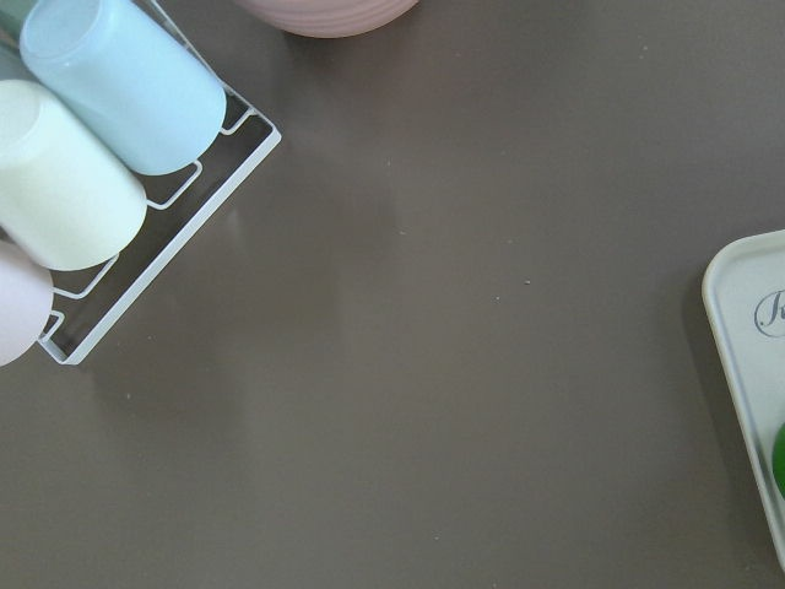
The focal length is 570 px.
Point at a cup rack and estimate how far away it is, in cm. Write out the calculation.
Location: (93, 297)
Opposite edges: (41, 346), (254, 108)
Apparent span = √((254 − 41)² + (346 − 108)²) = 319 px
Physical span ≈ 22.9 cm
Depth = focal length × physical span / apparent span = 570 × 22.9 / 319 = 40.9 cm
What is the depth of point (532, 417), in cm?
36.2
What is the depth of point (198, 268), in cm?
40.9
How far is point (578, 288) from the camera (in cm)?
37.1
